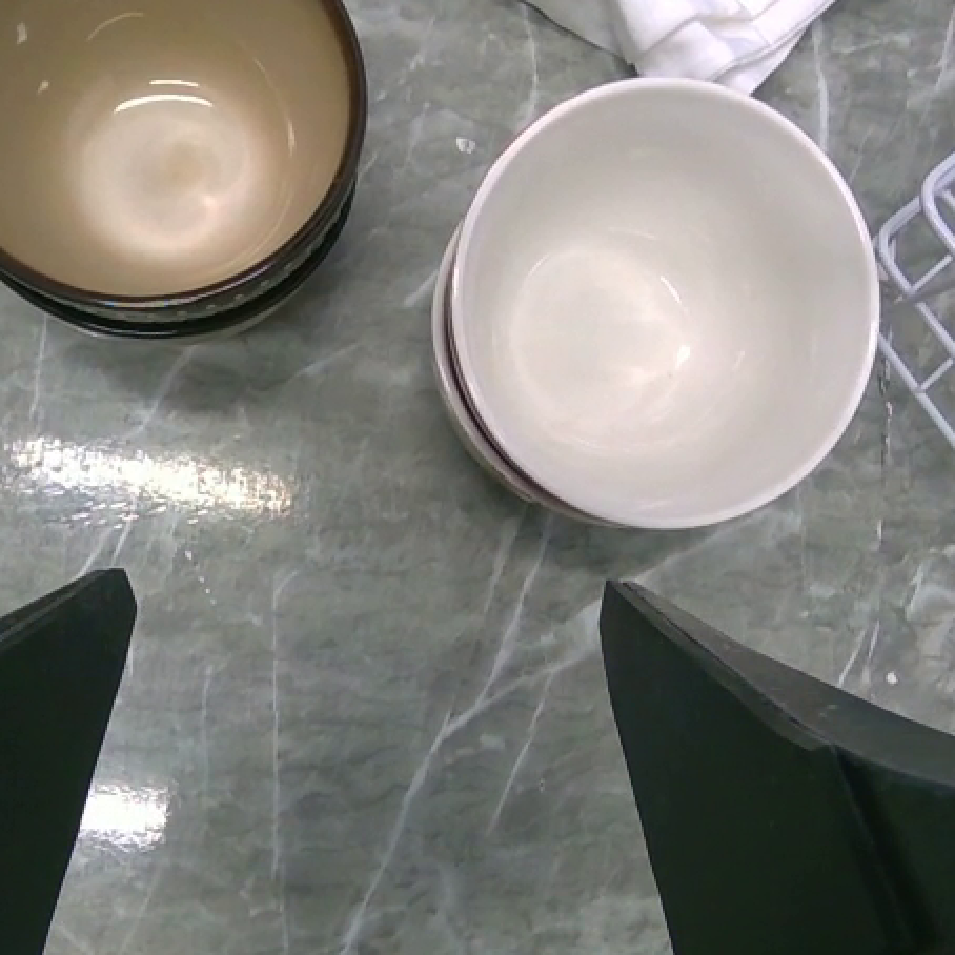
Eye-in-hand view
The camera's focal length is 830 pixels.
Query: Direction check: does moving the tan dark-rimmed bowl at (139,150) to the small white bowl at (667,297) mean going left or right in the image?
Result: Right.
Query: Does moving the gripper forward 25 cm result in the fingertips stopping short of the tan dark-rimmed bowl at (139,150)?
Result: No.
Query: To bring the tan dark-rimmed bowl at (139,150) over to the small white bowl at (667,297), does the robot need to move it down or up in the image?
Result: Down.
